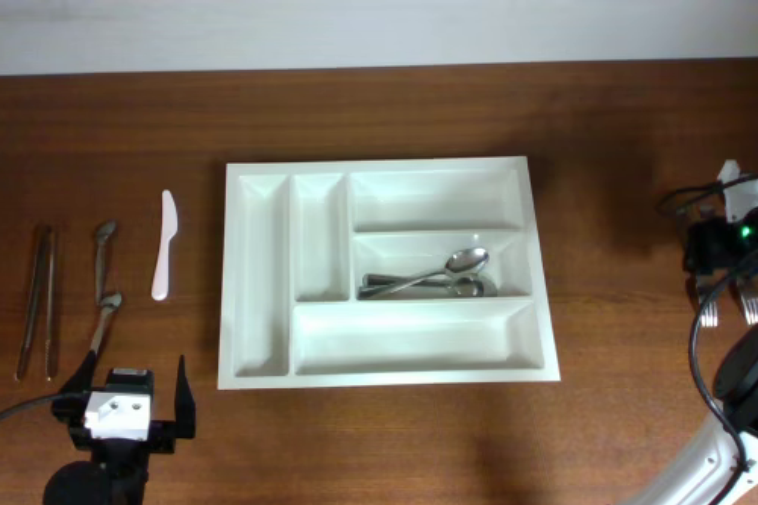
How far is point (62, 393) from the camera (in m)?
0.704
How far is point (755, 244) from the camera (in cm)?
78.7
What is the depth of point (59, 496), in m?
0.586
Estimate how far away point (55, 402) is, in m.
0.695
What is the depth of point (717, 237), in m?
0.834
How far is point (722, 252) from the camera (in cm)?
82.9
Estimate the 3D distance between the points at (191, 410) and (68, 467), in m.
0.147
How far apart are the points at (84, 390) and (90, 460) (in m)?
0.165
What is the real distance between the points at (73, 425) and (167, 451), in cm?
10.4
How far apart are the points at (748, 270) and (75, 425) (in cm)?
78.1
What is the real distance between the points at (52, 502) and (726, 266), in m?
0.772
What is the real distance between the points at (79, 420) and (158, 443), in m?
0.083
